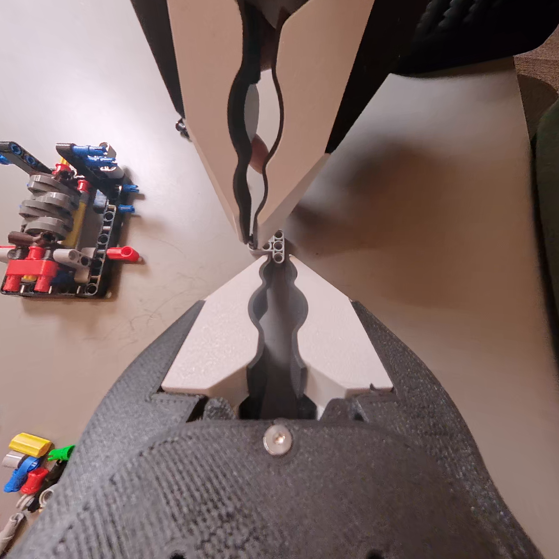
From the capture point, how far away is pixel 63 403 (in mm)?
133

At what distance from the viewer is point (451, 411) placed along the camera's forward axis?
5.9 centimetres

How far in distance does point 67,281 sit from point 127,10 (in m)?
0.250

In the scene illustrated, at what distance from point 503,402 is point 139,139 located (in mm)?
299

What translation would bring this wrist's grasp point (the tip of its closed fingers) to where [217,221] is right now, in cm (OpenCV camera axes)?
(-4.3, -2.5, 1.0)

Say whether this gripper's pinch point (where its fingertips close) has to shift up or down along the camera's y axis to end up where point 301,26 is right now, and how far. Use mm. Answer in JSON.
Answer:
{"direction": "up", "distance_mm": 63}

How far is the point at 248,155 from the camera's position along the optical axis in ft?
0.346

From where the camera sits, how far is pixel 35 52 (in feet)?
0.638

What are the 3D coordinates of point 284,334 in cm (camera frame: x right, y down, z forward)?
(0.3, 3.4, 14.5)

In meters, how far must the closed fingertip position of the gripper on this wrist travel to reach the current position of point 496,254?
0.148

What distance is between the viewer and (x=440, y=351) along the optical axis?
0.144 metres

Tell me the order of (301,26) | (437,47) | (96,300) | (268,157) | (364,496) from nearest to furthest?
(364,496)
(301,26)
(268,157)
(96,300)
(437,47)

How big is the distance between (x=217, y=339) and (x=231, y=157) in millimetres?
75

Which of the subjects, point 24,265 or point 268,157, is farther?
point 24,265

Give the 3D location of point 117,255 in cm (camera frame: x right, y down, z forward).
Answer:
(-10.0, -1.5, 14.5)

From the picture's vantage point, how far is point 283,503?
4.2cm

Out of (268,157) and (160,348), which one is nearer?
(160,348)

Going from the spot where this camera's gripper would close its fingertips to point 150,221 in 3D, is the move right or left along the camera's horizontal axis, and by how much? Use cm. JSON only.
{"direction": "left", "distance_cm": 8.9}

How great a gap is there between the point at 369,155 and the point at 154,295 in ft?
0.600

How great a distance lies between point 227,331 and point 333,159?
156 mm

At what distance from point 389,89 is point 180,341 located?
24.5 cm

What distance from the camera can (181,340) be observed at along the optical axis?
78 millimetres

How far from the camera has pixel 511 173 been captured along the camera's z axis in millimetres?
175

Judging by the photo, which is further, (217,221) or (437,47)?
(437,47)

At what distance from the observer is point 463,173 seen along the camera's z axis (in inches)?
6.89

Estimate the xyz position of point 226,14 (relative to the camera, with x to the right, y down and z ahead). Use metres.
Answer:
(-0.017, -0.083, 0.073)

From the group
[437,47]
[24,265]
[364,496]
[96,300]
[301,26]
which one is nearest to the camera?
[364,496]
